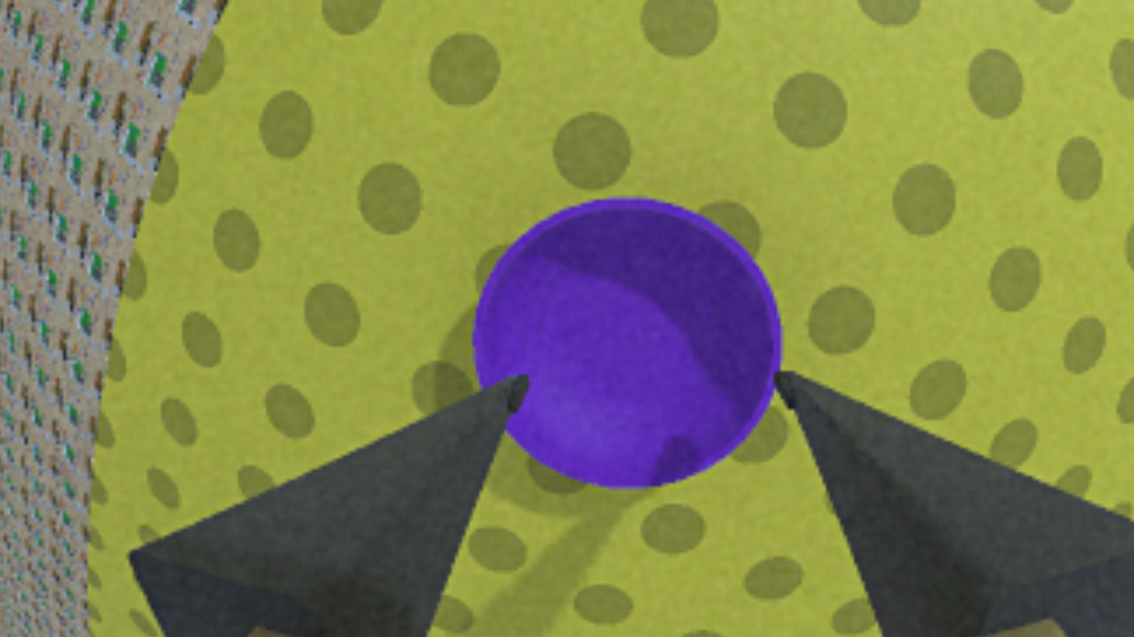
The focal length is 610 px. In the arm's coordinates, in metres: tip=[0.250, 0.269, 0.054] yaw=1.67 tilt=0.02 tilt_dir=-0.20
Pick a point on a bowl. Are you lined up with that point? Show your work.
Bowl: pixel (631, 341)
Going straight down, the gripper lands at: (651, 335)
Offset right in the picture ≈ -0.006 m
Offset up in the picture ≈ -0.001 m
Picture right, in the arm's axes = (cos(yaw), sin(yaw)) = (cos(1.67), sin(1.67)) = (-0.099, 0.995)
Picture up, in the arm's axes = (-sin(yaw), cos(yaw)) = (-0.995, -0.099)
Move = offset right · picture right + offset up · picture up = -0.006 · (-0.099, 0.995) + (-0.001) · (-0.995, -0.099) = (0.002, -0.006) m
New position = tip + move = (0.250, 0.269) + (0.002, -0.006) = (0.252, 0.263) m
Length of the move = √(0.002² + (-0.006)²) = 0.006 m
Lined up (within 0.02 m)? 0.006 < 0.02, so yes
